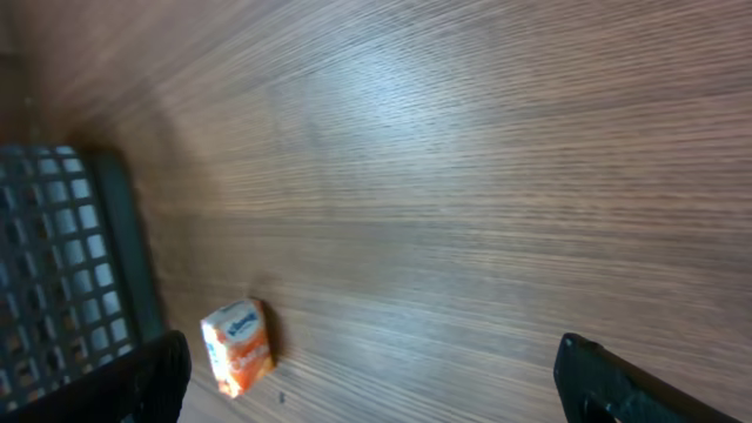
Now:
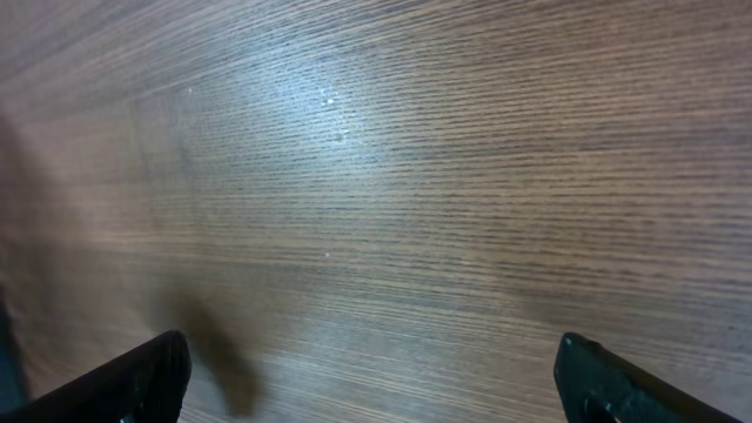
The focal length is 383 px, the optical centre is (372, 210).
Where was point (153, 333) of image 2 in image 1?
[277, 288]
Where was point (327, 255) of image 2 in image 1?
[443, 210]
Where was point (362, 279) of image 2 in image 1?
[476, 230]
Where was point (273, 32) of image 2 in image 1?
[397, 15]
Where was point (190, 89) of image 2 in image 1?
[320, 72]
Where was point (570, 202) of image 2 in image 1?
[690, 148]
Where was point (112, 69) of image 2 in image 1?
[252, 62]
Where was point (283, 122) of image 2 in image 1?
[404, 94]
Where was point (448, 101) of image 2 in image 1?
[564, 62]
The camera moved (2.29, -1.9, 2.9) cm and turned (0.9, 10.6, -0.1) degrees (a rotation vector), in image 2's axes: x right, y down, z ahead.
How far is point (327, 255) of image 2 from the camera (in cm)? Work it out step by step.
Same point in image 1: (443, 210)
Lens distortion: small
Without the rotation = (443, 210) rotated by (-0.9, -10.6, 0.1) degrees = (371, 216)
Parallax in x = 371 - 327 = 44 px
Pixels from centre = 371 - 372 = -1 px
Depth = (focal length * move right - pixels from centre * move ahead) / parallax = (383 * 2.29 - (-1) * 2.9) / 44 = (877.07 - (-2.9)) / 44 = 879.97 / 44 = 20.0 cm
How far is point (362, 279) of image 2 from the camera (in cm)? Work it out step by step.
Same point in image 1: (476, 230)
Lens distortion: small
Without the rotation = (476, 230) rotated by (-0.9, -10.6, 0.1) degrees = (403, 235)
Parallax in y = 235 - 279 = -44 px
Pixels from centre = 235 - 210 = 25 px
Depth = (focal length * move down - pixels from centre * move ahead) / parallax = (383 * (-1.9) - 25 * 2.9) / (-44) = (-727.7 - 72.5) / (-44) = -800.2 / (-44) = 18.2 cm
